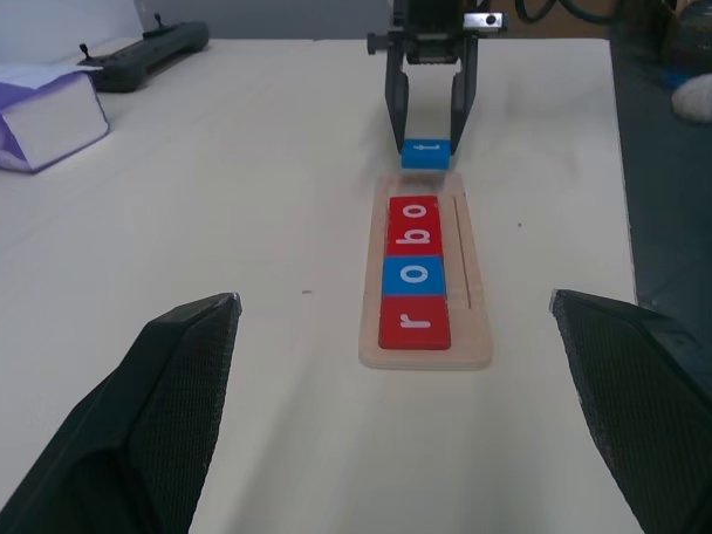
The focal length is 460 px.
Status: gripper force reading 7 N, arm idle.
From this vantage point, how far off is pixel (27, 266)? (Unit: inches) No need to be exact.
11 inches
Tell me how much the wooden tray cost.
The photo can't show what the wooden tray cost, so I can't tell.
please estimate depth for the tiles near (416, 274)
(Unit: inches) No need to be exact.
10 inches
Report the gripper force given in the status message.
7 N
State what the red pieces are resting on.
The red pieces are resting on a light wooden tray.
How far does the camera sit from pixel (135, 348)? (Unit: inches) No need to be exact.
3 inches
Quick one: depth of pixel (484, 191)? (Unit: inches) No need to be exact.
12 inches
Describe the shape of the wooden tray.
Rectangular with rounded corners
